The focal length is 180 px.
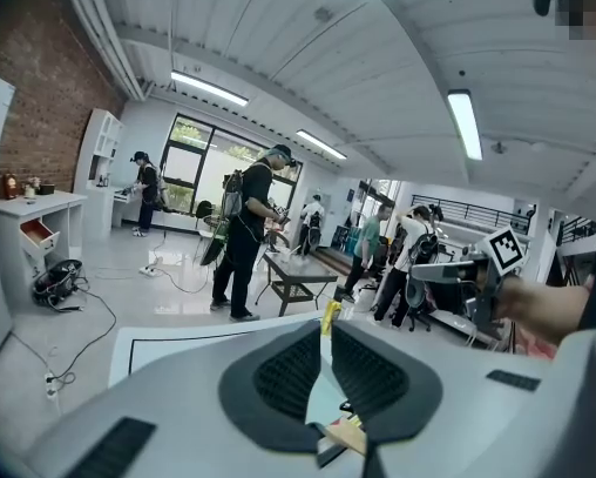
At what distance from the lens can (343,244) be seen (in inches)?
208.39

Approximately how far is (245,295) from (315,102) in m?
2.800

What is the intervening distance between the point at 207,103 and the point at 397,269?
4.630 metres

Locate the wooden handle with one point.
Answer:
(346,438)

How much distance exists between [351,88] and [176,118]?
3617 mm

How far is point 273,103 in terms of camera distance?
8.734 feet

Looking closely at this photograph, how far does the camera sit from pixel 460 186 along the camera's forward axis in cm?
253.3

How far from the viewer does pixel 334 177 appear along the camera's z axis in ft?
15.978

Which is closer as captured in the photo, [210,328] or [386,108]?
[210,328]

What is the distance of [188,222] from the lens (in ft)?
11.577

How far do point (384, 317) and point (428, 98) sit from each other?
285.7cm

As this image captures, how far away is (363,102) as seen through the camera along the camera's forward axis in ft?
6.334

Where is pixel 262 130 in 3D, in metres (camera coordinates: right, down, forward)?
(-0.901, -2.540, 3.815)

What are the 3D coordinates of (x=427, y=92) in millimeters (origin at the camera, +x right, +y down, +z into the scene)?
(1328, -1593, 1242)

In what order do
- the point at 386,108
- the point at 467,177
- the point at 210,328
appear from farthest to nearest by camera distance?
the point at 467,177, the point at 386,108, the point at 210,328

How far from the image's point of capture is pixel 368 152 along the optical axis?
3277 millimetres

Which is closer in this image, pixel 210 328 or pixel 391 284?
pixel 210 328

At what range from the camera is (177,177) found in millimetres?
3517
